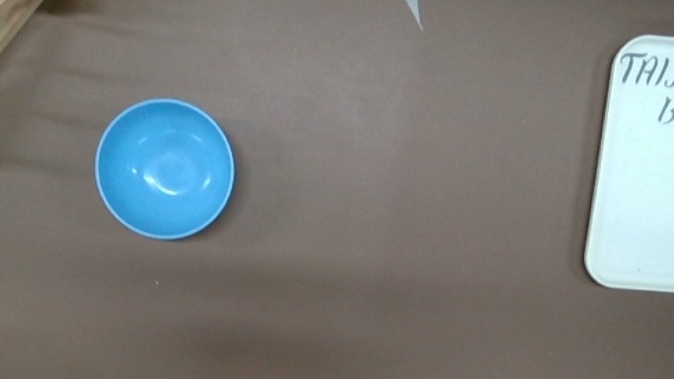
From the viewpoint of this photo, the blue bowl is 55.5cm away.
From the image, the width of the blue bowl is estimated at 13.6cm.
